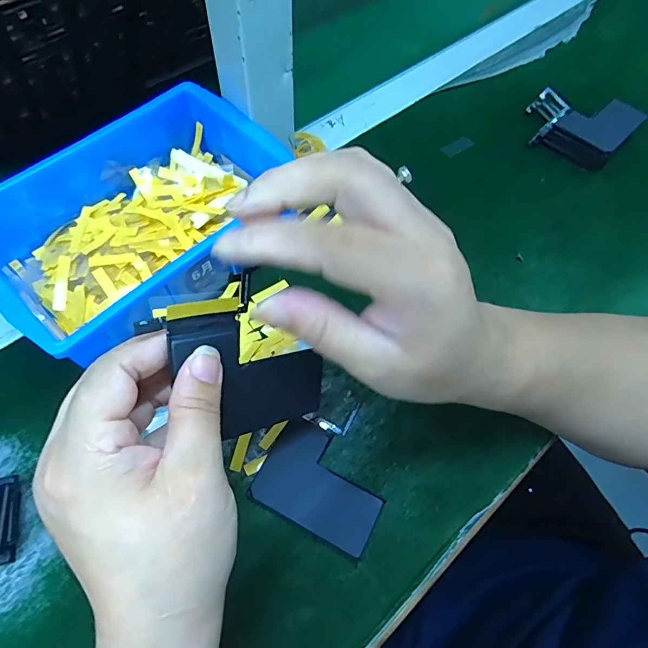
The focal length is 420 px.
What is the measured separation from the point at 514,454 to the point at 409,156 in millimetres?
278

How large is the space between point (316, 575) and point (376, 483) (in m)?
0.063

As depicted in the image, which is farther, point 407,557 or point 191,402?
point 407,557

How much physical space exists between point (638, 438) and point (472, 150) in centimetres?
29.3

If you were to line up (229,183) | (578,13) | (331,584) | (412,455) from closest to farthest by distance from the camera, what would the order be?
(331,584), (412,455), (229,183), (578,13)

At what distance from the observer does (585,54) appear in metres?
0.524

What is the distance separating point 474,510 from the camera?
0.822 ft

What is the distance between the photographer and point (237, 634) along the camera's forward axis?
21.7 cm

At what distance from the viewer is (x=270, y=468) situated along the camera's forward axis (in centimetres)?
25.9

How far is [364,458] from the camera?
0.873ft

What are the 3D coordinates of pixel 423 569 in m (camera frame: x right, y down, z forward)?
(0.057, 0.141, 0.233)

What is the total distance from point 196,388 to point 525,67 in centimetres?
52.1

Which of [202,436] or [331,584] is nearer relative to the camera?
[202,436]

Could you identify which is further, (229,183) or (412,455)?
(229,183)

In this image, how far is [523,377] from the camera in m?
0.193

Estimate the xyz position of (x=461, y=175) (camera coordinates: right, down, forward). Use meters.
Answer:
(0.128, -0.137, 0.403)

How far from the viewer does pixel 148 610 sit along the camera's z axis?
132mm

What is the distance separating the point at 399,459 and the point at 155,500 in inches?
6.65

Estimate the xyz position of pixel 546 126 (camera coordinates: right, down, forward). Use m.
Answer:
(0.209, -0.183, 0.407)

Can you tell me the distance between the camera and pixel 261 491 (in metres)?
0.251

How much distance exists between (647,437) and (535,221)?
21.1cm

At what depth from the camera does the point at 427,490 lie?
0.257 meters

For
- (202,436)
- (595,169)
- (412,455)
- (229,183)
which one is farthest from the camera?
(595,169)
